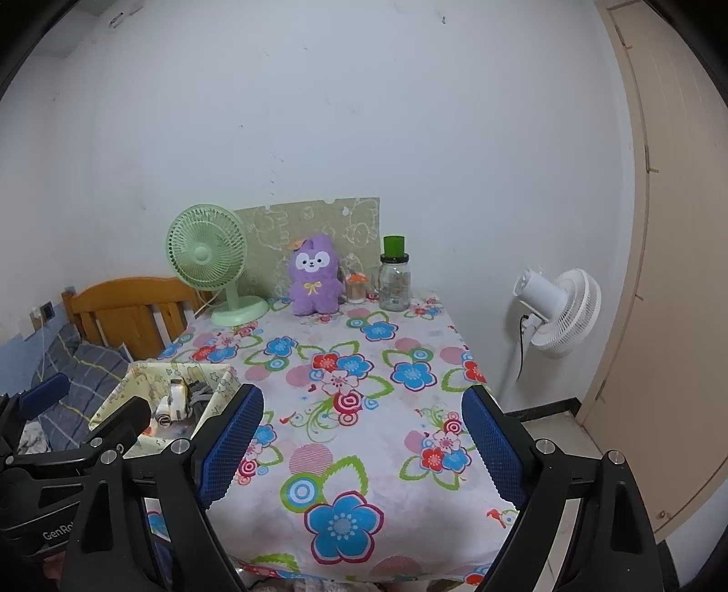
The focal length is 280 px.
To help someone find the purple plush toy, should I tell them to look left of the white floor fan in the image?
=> yes
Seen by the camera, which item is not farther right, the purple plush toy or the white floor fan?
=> the purple plush toy
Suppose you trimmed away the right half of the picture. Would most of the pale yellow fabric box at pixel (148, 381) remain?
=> yes
